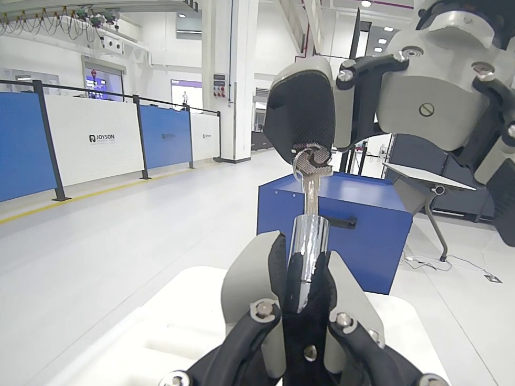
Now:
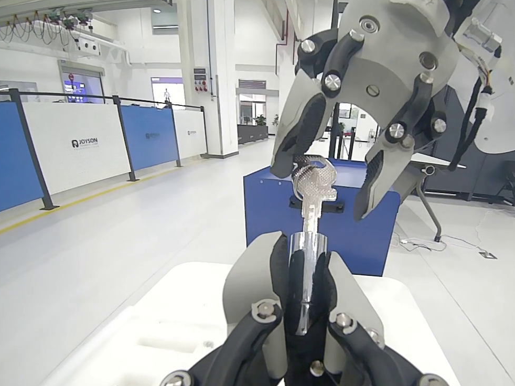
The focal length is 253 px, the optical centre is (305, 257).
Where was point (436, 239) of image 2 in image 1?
[442, 259]
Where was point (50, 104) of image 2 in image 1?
[70, 97]
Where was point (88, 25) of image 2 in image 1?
[114, 24]
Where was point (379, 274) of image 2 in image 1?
[387, 292]
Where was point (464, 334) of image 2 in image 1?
[466, 358]
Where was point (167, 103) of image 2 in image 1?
[184, 105]
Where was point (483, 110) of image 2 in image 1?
moved
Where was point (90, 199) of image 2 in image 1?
[102, 193]
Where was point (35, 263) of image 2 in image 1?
[42, 252]
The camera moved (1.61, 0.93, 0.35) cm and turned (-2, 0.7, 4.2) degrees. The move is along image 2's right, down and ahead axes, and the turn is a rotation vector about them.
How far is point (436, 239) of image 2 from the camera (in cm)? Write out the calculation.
Match in image 1: (442, 259)
Lens distortion: small
With the camera's turn undone = (442, 259) rotated by (2, -0.7, -4.2) degrees = (438, 240)
Disparity in x = 438 − 436 = 2 px, too small to triangulate
Estimated depth ≈ 252.8 cm
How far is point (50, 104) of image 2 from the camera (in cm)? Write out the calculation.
Match in image 1: (70, 97)
Lens distortion: too large to triangulate
Estimated depth ≈ 248.9 cm
